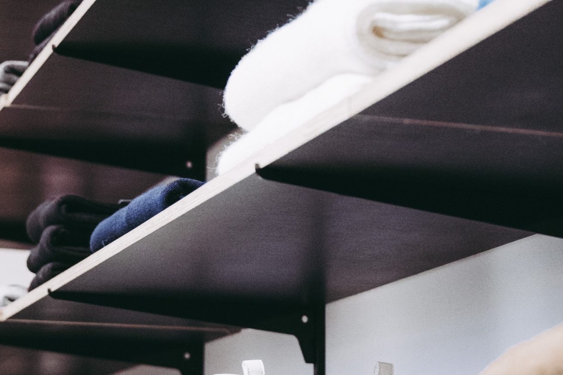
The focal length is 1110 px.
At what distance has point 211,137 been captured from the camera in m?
1.94

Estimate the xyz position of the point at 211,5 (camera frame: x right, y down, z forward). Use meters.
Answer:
(-0.09, -0.23, 1.43)

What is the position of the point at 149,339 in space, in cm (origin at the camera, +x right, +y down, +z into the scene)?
(-24, 27, 200)

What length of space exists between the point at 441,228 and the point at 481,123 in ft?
0.99

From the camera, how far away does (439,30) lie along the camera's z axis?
0.92 metres

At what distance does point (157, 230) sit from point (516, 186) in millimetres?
414

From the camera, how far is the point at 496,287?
4.01ft

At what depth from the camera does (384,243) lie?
1.23 metres

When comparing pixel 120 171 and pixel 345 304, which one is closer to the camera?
pixel 345 304

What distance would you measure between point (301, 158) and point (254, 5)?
51 centimetres

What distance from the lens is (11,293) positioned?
7.32ft

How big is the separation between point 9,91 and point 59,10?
0.23m

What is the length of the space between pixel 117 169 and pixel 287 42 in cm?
121

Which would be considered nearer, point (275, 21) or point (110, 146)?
point (275, 21)

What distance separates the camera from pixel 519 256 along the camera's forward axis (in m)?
1.20

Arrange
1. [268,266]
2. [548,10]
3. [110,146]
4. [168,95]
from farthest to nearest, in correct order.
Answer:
[110,146], [168,95], [268,266], [548,10]

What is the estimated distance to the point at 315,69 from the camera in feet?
3.15

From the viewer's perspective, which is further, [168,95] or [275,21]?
[168,95]

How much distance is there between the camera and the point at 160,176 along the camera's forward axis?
7.31ft

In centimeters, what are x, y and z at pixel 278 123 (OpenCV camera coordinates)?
(0, -6, 102)

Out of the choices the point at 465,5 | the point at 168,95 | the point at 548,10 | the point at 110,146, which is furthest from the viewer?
the point at 110,146

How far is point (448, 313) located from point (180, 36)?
0.55 metres

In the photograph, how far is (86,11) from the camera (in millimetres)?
1477
